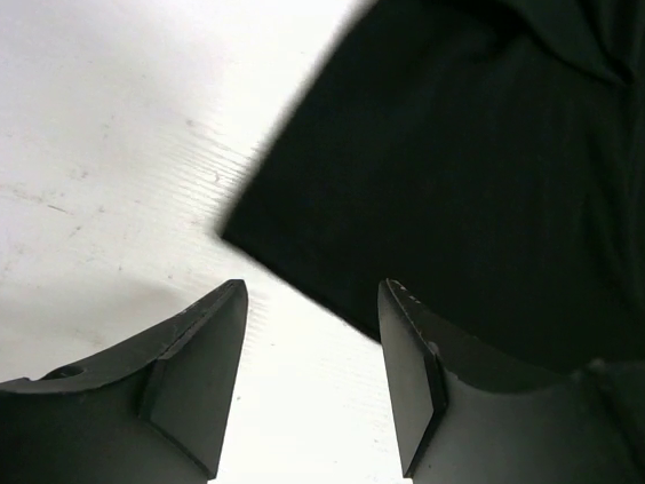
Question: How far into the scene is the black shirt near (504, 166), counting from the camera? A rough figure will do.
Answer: 27 cm

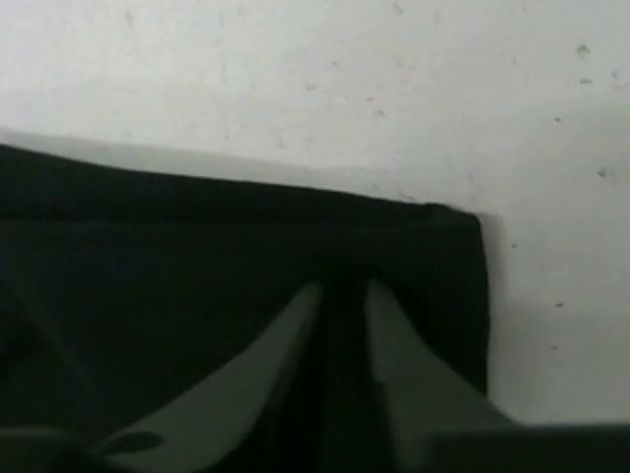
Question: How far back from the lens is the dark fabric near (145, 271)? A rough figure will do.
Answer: 20 cm

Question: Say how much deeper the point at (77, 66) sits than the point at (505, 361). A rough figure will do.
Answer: 8 cm

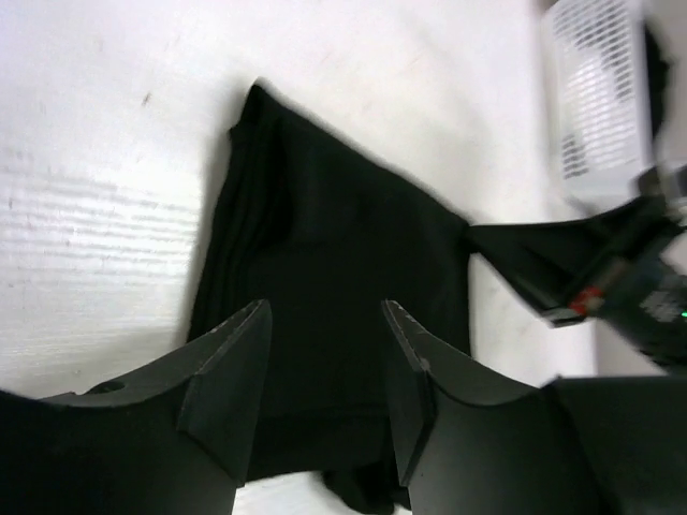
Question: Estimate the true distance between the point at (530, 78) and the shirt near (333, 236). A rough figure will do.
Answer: 46 cm

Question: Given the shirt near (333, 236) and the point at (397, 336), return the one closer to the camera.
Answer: The point at (397, 336)

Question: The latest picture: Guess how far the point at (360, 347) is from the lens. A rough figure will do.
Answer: 23 cm

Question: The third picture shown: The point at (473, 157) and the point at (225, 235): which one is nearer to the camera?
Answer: The point at (225, 235)

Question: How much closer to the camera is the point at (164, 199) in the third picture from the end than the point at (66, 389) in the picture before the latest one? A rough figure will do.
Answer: 7 cm

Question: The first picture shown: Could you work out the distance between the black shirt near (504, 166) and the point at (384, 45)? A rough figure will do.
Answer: 10 cm

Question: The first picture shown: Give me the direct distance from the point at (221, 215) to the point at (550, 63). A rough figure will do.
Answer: 24 cm

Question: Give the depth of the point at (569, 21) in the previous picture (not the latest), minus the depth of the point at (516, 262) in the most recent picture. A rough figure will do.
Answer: -16 cm

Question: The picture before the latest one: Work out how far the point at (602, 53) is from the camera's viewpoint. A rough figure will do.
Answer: 13 cm

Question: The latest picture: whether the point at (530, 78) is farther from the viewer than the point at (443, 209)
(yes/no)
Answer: Yes

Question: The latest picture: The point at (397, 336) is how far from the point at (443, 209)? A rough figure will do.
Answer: 21 cm

